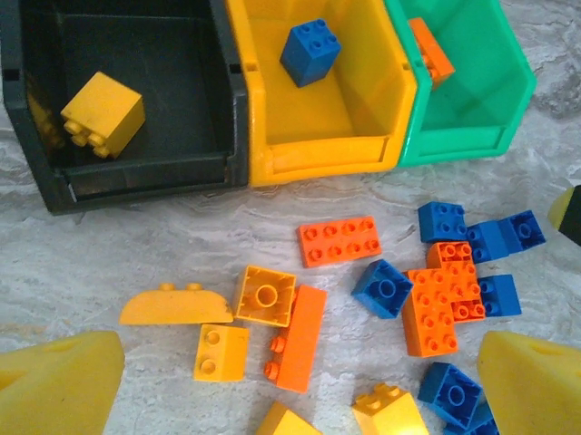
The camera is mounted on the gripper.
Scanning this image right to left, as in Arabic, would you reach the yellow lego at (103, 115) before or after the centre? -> after
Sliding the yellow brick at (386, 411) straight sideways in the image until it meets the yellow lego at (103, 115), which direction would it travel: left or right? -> left
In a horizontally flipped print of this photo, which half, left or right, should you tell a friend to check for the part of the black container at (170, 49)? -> right
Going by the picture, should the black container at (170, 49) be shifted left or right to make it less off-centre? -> right
